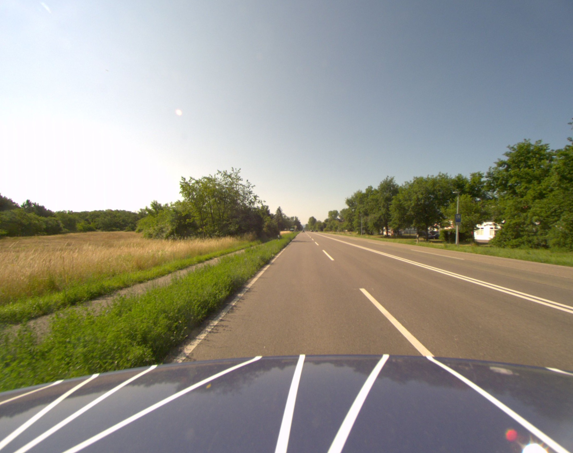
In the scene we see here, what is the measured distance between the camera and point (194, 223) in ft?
129

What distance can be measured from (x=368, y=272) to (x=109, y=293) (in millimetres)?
8003

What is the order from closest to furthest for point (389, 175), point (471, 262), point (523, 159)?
1. point (471, 262)
2. point (523, 159)
3. point (389, 175)

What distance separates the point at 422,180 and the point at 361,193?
115 ft

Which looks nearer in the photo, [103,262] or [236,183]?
[103,262]

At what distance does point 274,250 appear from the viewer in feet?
53.1

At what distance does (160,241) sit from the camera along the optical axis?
109 feet

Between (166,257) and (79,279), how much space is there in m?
4.89

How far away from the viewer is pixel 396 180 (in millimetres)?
56684

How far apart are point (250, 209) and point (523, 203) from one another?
32497mm

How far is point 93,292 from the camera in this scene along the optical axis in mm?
6714

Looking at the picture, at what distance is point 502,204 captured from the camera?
25881mm

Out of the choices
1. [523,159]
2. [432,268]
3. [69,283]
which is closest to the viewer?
[69,283]

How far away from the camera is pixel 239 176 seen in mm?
36361

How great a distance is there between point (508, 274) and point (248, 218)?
30.7 metres

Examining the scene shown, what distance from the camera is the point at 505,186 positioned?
27.6 meters

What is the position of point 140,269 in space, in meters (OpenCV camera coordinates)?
(-5.95, 1.76, 10.51)

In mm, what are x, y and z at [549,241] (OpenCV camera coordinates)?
(21696, 1198, 18927)

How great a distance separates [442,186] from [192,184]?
37.2 m

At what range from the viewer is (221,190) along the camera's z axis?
130ft

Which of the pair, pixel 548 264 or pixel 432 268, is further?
pixel 548 264

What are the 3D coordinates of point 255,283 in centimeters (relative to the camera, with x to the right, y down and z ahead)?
(-94, 180, 781)

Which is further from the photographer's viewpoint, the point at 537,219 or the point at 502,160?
the point at 502,160
